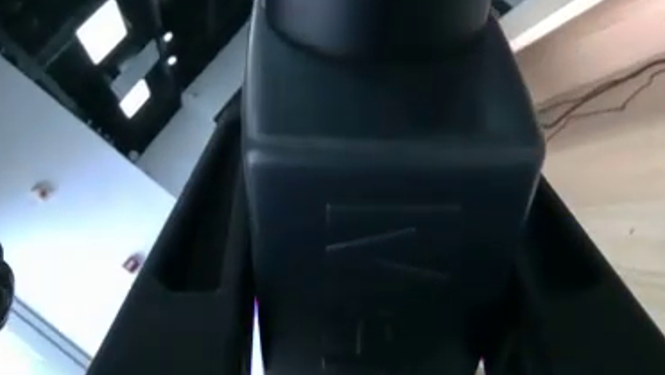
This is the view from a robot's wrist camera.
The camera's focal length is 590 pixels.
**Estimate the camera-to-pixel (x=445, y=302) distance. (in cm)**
8.5

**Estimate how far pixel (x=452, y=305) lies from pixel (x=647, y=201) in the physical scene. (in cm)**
67.6

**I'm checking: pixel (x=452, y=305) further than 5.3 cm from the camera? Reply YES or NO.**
YES.

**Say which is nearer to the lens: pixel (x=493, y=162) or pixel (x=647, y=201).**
pixel (x=493, y=162)

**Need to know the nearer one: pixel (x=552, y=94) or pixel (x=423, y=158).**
pixel (x=423, y=158)

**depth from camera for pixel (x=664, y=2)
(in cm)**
80.5

